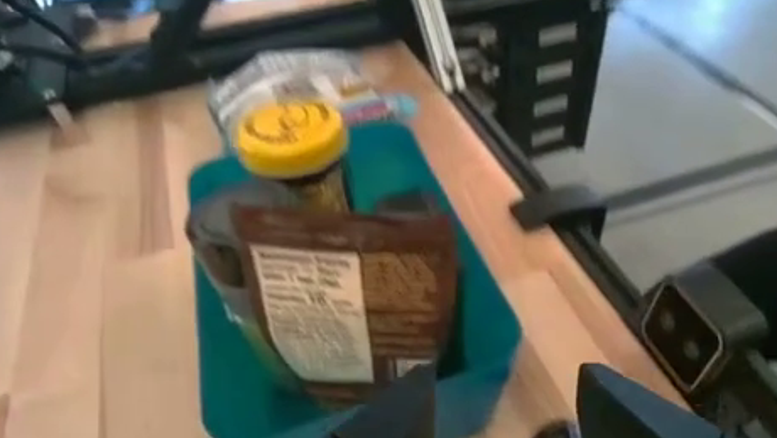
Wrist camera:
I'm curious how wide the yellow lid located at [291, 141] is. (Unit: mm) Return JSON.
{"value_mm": 48}

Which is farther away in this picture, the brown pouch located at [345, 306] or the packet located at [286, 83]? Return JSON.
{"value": "packet"}

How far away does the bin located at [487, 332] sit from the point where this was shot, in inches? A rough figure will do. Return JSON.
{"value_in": 9}

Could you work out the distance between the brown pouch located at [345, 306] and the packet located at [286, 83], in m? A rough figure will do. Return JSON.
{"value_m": 0.26}

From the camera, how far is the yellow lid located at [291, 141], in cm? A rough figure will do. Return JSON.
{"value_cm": 24}

